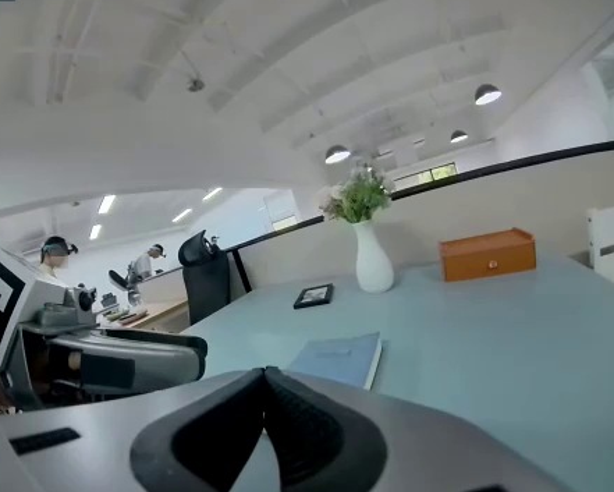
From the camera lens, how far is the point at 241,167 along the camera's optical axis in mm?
3559

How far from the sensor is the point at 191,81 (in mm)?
1779

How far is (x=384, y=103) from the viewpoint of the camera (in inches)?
170.68

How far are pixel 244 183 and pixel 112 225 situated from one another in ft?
10.465

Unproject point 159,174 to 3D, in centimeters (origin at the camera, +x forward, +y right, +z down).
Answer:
(224.7, -184.9, -96.7)

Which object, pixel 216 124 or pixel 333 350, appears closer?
pixel 333 350

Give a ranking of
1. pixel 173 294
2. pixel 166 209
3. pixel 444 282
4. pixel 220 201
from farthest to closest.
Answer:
pixel 220 201
pixel 166 209
pixel 173 294
pixel 444 282

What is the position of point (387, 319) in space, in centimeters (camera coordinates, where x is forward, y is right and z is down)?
(42.4, 17.3, 15.1)

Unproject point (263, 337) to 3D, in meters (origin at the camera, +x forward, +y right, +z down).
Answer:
(0.484, -0.103, 0.228)

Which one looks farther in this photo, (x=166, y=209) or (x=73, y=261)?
(x=166, y=209)

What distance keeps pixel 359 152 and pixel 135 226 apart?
604.9 cm

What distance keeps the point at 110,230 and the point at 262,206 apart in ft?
13.022

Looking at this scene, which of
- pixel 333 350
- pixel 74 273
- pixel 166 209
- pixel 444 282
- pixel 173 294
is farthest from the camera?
pixel 166 209

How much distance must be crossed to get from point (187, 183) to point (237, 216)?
2.887m

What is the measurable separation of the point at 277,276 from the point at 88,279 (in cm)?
475.8

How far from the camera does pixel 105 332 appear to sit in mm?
116

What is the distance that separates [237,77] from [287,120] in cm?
142.7

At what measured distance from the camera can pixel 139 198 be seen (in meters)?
3.775

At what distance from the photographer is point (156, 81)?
199.1 cm

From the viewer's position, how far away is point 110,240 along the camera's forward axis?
348.3 centimetres

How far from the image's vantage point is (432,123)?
16.019 feet

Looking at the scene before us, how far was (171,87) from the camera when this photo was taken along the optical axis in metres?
2.308
